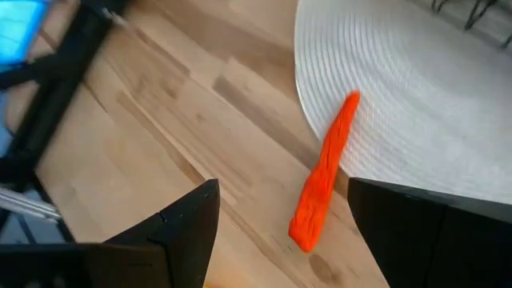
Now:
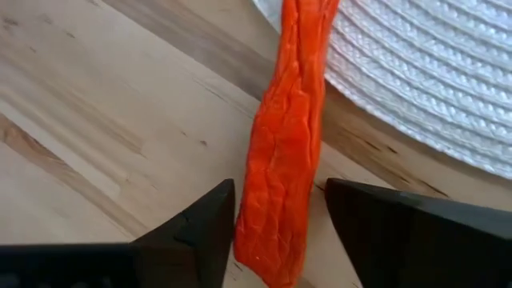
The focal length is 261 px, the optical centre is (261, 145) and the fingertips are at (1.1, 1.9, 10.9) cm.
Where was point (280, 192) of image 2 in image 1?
[312, 210]
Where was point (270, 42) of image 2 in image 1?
[315, 144]
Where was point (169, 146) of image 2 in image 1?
[266, 185]
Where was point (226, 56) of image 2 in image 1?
[294, 147]
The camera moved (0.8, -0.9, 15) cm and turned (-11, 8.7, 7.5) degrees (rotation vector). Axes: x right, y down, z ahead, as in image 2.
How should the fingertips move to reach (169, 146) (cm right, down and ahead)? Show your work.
In image 1: (266, 185)
Lens distortion: small
Corrected for the turn = (266, 185) rotated by (11, -8.7, -7.5) degrees = (228, 136)
Disparity in x = 228 - 169 = 59 px
Pixels from centre = 228 - 261 = -33 px
Depth = (focal length × move right - pixels from centre × move ahead) / disparity = (261 × 0.8 - (-33) × 15) / 59 = (208.8 - (-495)) / 59 = 703.8 / 59 = 11.9 cm
Right of the camera = (x - centre x) × depth / focal length = (169 - 261) × 11.9 / 261 = -4.2 cm
Down from the camera = (y - centre y) × depth / focal length = (146 - 145) × 11.9 / 261 = 0.0 cm
From the fingertips = (right, down, depth) - fingertips = (-4.2, 0.0, 11.9) - (1.1, 1.9, 10.9) = (-5.3, -1.9, 1.0) cm
Between the fingers? no
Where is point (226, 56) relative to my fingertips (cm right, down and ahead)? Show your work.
In image 1: (294, 147)
Lens distortion: small, but the point shifts too little to triangulate reliably
Depth by eye ≈ 10.9 cm
Right of the camera = (x - centre x) × depth / focal length = (226 - 261) × 10.9 / 261 = -1.5 cm
Down from the camera = (y - centre y) × depth / focal length = (56 - 145) × 10.9 / 261 = -3.7 cm
From the fingertips = (right, down, depth) - fingertips = (-1.5, -3.7, 10.9) - (1.1, 1.9, 10.9) = (-2.6, -5.6, 0.0) cm
Between the fingers? no
